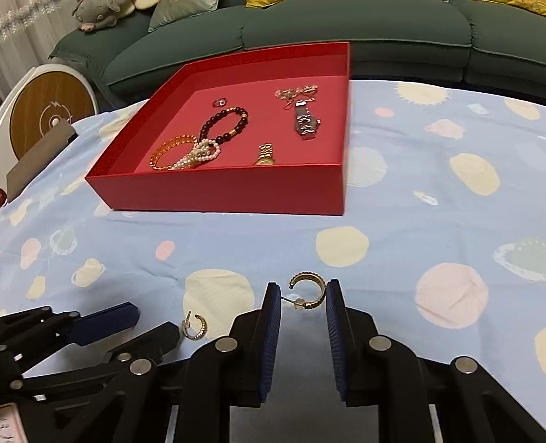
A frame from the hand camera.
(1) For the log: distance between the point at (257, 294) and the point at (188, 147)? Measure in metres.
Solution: 0.198 m
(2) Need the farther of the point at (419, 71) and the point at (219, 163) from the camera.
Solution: the point at (419, 71)
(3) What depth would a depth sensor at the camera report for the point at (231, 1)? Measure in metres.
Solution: 1.024 m
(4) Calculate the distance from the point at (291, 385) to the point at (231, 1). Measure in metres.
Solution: 1.433 m
